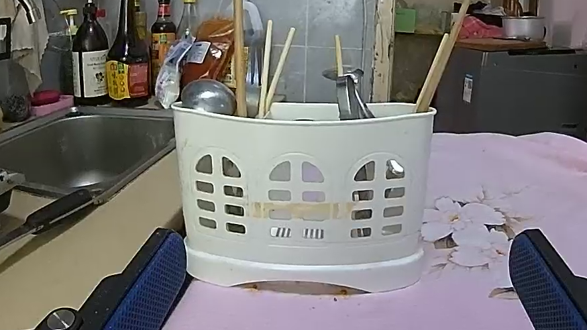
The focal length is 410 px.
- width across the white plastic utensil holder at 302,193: 6.8 inches
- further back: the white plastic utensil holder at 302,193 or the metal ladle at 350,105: the metal ladle
